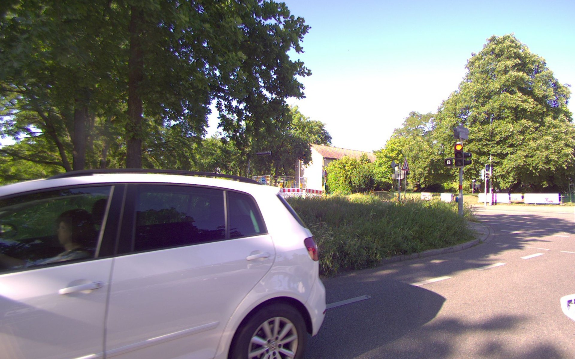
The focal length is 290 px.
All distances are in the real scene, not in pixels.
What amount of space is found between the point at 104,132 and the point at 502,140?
33480 mm

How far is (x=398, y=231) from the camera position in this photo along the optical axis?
21.1 ft

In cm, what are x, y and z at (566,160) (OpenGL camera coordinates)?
(2259, 169, -2404)

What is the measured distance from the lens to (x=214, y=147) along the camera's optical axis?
48564mm

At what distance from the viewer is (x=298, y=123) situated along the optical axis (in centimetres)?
3262

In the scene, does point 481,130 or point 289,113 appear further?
point 481,130

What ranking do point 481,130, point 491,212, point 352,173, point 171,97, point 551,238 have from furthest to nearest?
point 352,173 > point 481,130 > point 491,212 > point 551,238 > point 171,97

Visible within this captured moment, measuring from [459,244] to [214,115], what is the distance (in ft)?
23.7

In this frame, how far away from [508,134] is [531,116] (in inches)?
128

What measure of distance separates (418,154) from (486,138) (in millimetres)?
6774

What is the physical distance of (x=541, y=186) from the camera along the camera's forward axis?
104 ft

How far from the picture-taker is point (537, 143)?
25.6 meters

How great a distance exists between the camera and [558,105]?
2814 centimetres

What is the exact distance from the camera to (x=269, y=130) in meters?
7.67

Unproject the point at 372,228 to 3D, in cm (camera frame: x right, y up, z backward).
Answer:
(189, -103, -671)

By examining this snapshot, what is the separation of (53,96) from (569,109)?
4582cm

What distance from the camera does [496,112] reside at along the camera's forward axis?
29971mm

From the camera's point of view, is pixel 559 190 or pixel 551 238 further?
pixel 559 190

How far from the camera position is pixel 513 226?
1152 centimetres

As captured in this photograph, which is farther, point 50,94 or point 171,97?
point 50,94

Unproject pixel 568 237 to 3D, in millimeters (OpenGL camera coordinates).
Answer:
(8352, -1600, -8843)

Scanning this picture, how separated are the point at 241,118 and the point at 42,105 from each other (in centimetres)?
1797

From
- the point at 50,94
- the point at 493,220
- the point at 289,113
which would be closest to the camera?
the point at 289,113
